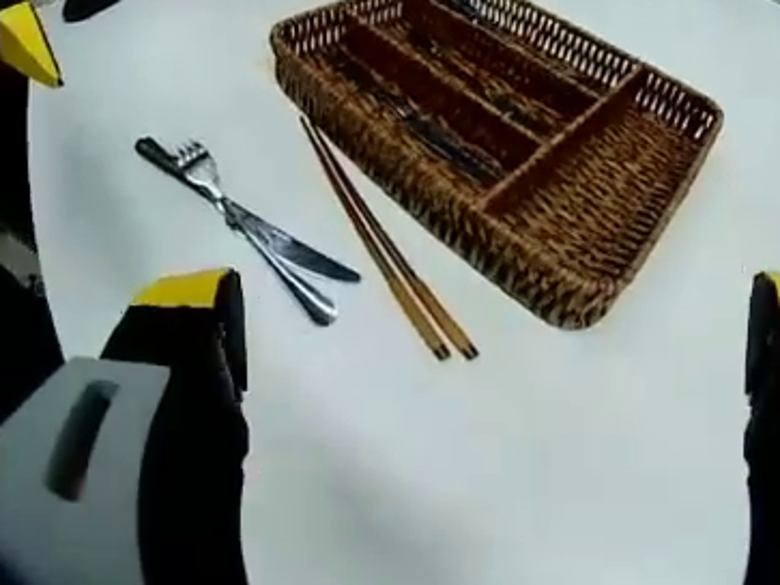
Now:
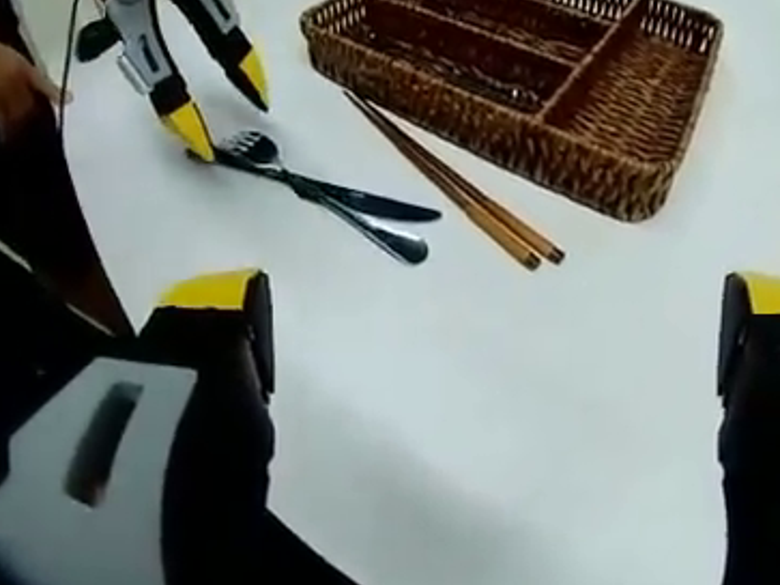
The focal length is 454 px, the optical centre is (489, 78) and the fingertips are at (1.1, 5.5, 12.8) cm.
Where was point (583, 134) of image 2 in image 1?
[534, 221]
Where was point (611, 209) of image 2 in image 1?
[543, 313]
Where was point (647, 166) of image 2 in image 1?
[587, 284]
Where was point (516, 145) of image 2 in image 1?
[455, 223]
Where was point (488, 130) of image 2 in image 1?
[429, 199]
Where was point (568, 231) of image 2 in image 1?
[488, 328]
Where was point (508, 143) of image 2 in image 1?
[446, 218]
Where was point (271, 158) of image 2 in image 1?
[210, 176]
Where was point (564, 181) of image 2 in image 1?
[498, 272]
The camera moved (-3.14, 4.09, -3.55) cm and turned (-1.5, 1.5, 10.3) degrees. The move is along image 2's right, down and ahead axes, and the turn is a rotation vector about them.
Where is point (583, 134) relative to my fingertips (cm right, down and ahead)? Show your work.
In image 1: (534, 221)
Lens distortion: small
With the camera's turn undone = (534, 221) rotated by (1.5, -1.5, -10.3) degrees = (545, 199)
Disparity in y = 199 − 134 = 65 px
Pixels from centre = 199 − 78 = 121 px
Depth = (focal length × move down − pixels from centre × move ahead) / disparity = (454 × 4.09 − 121 × (-3.55)) / 65 = (1856.86 − (-429.55)) / 65 = 2286.41 / 65 = 35.2 cm
Right of the camera = (x − centre x) × depth / focal length = (583 − 489) × 35.2 / 454 = 7.3 cm
Down from the camera = (y − centre y) × depth / focal length = (134 − 78) × 35.2 / 454 = 4.3 cm
Offset = (right, down, depth) − fingertips = (7.3, 4.3, 35.2) − (1.1, 5.5, 12.8) = (6.2, -1.2, 22.4) cm
If I closed now, would that point be between the fingertips? no
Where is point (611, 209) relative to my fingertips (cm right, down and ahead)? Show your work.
In image 1: (543, 313)
Lens distortion: too large to triangulate
Depth ≈ 29.1 cm
Right of the camera ≈ 8.3 cm
Down from the camera ≈ 8.9 cm
Offset = (right, down, depth) − fingertips = (8.3, 8.9, 29.1) − (1.1, 5.5, 12.8) = (7.2, 3.4, 16.3) cm
If I closed now, would that point be between the fingertips? no
